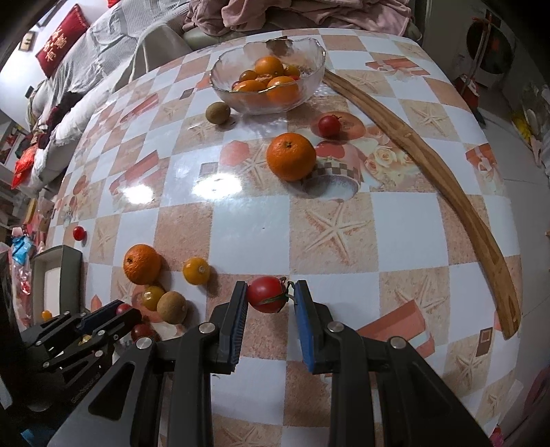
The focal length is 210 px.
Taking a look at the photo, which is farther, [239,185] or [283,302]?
[239,185]

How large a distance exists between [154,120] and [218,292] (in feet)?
0.876

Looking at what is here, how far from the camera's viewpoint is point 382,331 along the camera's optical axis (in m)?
0.124

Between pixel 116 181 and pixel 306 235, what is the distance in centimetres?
25.8

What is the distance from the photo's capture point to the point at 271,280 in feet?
0.380

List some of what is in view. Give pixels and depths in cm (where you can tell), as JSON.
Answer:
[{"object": "curved wooden stick", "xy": [447, 179], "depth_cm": 12.8}, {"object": "green stem", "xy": [280, 296], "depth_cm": 11.2}, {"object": "longan", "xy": [217, 112], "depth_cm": 19.0}, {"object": "red tomato", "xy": [329, 126], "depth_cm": 16.2}, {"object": "glass bowl", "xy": [237, 100]}]

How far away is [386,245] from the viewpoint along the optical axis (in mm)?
140

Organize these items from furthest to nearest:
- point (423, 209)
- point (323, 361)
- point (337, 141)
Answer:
1. point (337, 141)
2. point (423, 209)
3. point (323, 361)

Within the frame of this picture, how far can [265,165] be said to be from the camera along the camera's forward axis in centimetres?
17.9

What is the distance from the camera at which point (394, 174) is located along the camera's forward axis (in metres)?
0.152

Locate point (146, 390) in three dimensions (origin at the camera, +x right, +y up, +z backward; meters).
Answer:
(-0.037, -0.047, -0.043)

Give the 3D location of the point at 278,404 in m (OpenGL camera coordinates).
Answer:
(0.007, -0.129, -0.123)

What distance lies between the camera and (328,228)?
0.502 feet

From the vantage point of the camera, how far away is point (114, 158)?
0.811 ft

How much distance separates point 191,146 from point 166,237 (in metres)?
0.103

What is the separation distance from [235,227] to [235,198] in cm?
2.5

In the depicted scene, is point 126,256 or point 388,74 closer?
point 126,256

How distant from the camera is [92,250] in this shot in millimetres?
206
